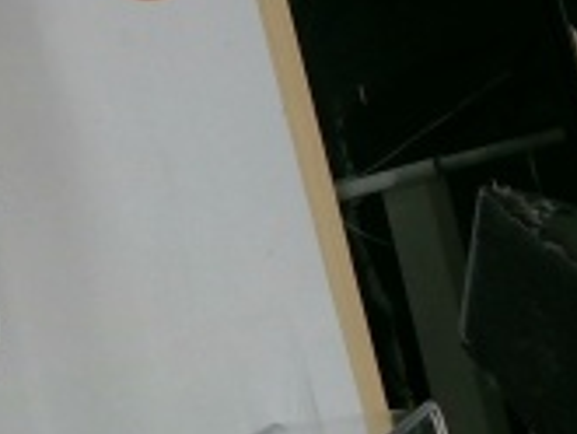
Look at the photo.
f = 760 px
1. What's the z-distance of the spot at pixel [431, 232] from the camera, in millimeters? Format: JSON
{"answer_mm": 1710}
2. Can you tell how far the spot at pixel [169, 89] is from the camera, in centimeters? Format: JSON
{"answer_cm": 34.7}
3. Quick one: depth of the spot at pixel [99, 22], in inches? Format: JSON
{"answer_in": 12.2}
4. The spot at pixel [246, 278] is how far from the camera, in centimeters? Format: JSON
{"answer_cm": 36.7}
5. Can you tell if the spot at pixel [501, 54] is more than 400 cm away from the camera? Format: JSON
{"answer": false}
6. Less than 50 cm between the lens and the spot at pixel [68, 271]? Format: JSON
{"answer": true}
